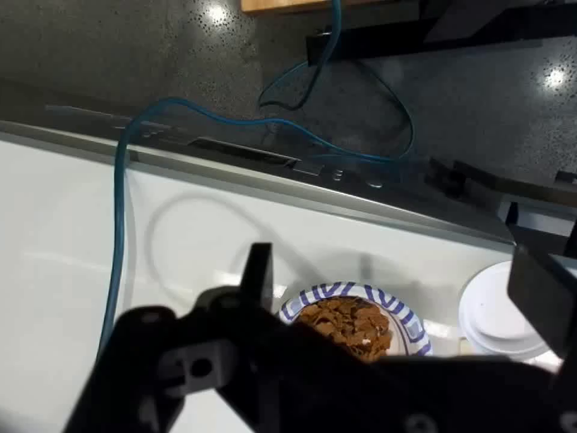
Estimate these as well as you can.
the point at (452, 234) distance from lens = 38.3 cm
the point at (446, 262) z distance from camera = 38.6 cm
distance from camera to the point at (277, 18) = 103.5 cm
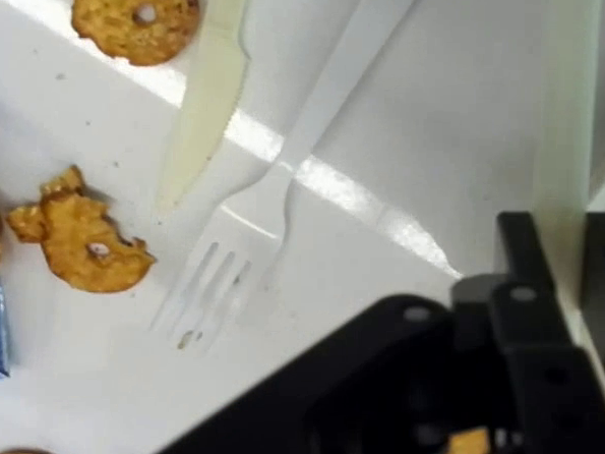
the point at (443, 194) distance from lens = 26.0 cm
the point at (105, 30) z distance from camera = 25.2 cm
distance from camera to the point at (471, 329) = 12.4 cm
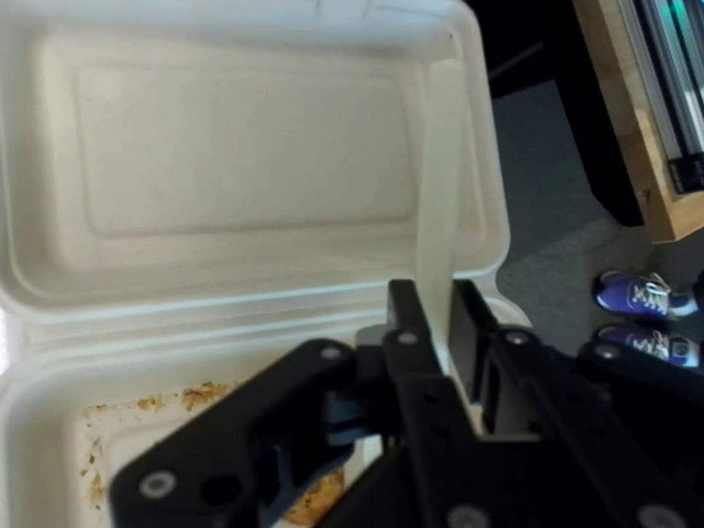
the point at (262, 279) distance from lens = 23.2 cm
the point at (366, 406) z distance from camera = 12.1 cm
distance from camera to the point at (26, 468) = 19.1 cm
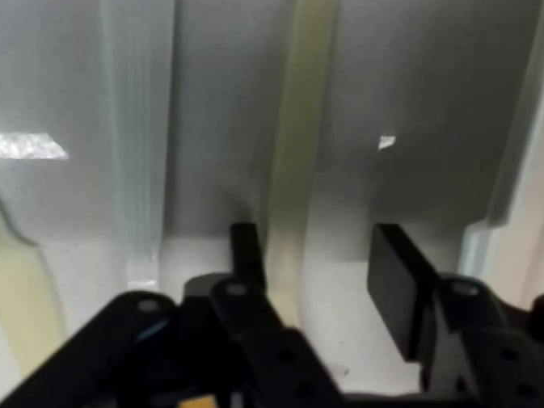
the point at (182, 229) distance from lens = 16.5 cm
the point at (127, 277) z distance from camera = 16.8 cm
distance from camera to the point at (516, 267) = 19.4 cm
